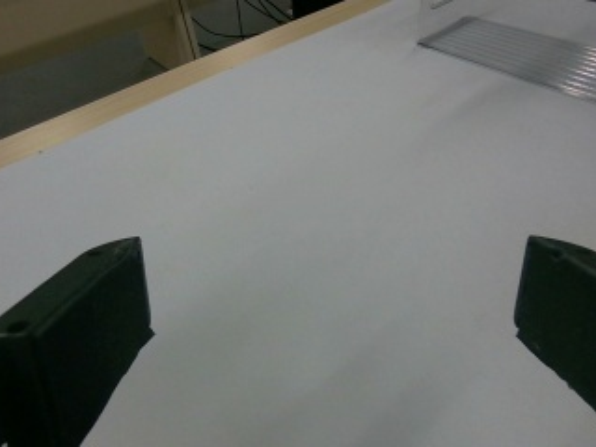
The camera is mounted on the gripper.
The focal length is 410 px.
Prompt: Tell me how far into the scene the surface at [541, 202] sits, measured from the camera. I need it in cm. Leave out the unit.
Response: 25.6

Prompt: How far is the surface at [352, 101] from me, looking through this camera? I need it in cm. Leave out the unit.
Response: 35.8

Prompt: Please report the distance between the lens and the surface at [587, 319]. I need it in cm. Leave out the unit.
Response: 8.0

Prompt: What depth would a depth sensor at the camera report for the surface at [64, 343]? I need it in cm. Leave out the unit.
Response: 6.5

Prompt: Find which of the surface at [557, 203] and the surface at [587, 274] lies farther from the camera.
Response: surface at [557, 203]

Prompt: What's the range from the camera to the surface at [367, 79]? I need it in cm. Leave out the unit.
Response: 38.4

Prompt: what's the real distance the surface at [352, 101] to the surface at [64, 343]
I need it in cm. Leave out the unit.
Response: 33.1

